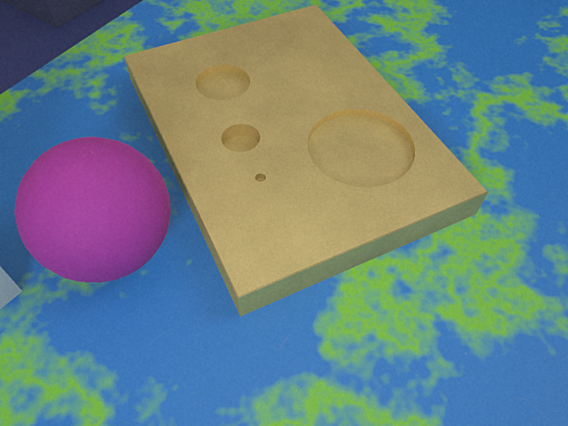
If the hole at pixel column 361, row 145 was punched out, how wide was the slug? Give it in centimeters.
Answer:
5.0 centimetres
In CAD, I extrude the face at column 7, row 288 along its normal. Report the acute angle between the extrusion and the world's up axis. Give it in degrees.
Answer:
90 degrees
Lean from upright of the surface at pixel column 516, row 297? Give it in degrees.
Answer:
90 degrees
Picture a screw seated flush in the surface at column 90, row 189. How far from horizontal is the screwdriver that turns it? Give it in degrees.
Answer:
66 degrees
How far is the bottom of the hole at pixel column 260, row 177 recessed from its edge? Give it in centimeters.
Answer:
0.3 centimetres
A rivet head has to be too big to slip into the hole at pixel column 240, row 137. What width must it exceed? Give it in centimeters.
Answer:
1.8 centimetres
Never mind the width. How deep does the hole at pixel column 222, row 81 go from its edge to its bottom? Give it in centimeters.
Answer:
0.5 centimetres
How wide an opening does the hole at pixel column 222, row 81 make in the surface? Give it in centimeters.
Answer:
2.8 centimetres
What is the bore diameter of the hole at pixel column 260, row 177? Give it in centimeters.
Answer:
0.5 centimetres
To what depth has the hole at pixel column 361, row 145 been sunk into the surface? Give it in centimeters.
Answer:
0.4 centimetres
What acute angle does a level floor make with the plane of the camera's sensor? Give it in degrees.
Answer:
36 degrees
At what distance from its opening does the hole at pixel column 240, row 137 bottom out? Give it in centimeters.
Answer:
0.8 centimetres
